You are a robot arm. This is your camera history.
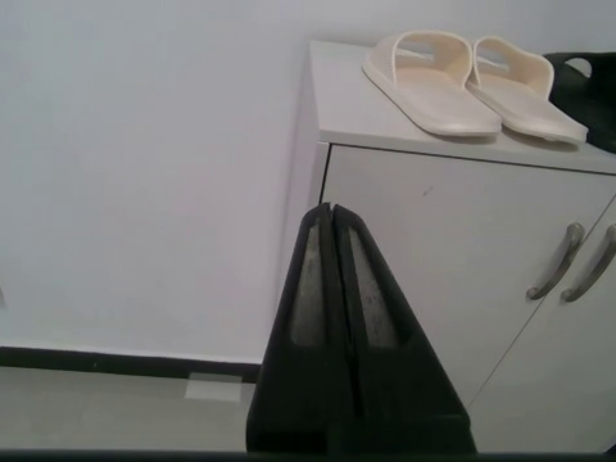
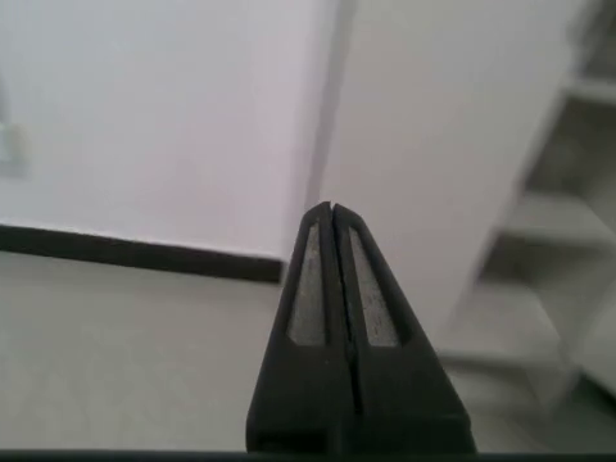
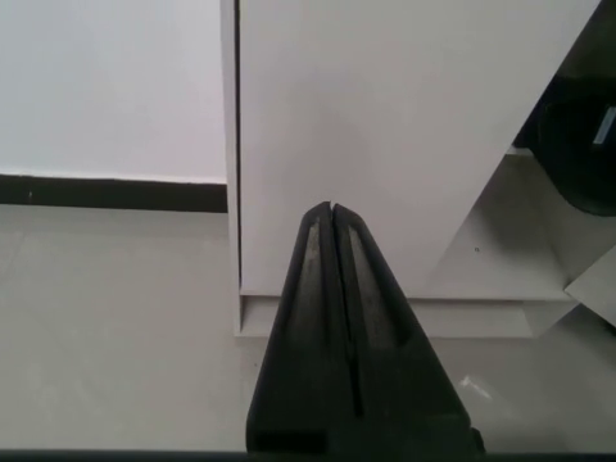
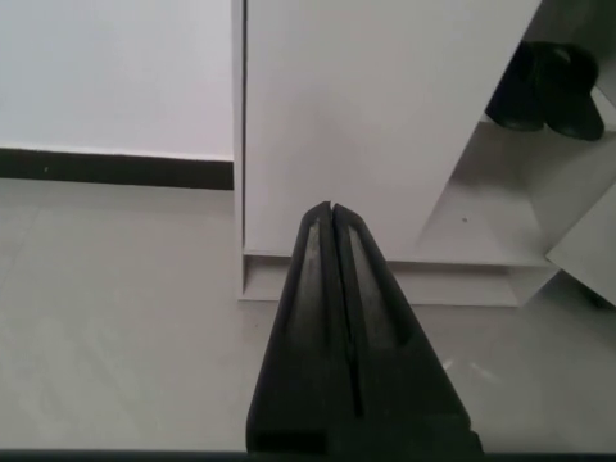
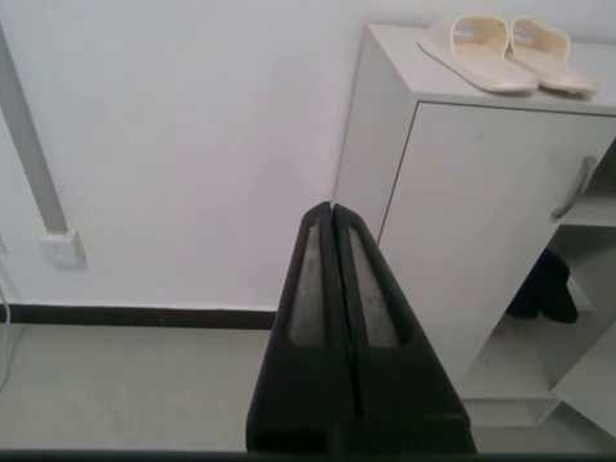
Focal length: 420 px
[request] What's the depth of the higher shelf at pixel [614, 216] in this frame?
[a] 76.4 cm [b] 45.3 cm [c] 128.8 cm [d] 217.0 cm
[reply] a
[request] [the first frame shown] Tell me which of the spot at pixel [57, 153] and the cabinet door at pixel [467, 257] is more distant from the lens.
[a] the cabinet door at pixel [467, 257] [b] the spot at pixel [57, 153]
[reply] b
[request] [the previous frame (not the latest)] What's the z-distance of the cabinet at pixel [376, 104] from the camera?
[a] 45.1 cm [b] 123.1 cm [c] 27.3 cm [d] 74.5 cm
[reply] a
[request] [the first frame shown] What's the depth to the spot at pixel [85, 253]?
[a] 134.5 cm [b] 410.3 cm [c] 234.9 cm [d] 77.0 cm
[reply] d
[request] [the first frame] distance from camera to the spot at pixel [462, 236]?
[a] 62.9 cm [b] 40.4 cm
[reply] b
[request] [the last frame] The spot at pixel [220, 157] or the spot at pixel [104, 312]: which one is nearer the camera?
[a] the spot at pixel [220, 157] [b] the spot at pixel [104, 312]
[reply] a
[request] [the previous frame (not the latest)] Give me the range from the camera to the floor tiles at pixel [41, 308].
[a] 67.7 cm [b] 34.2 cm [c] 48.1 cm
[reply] a
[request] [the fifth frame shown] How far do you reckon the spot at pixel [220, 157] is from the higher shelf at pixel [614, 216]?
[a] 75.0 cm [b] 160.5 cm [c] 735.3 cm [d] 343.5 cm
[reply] a
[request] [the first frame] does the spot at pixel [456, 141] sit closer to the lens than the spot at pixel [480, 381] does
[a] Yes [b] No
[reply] a
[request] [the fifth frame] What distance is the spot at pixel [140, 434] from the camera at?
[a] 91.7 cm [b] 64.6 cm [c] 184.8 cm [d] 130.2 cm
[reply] a
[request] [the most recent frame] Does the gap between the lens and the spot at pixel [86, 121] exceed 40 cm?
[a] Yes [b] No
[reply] a
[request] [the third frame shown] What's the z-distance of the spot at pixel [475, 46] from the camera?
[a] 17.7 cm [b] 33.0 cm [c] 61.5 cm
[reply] b
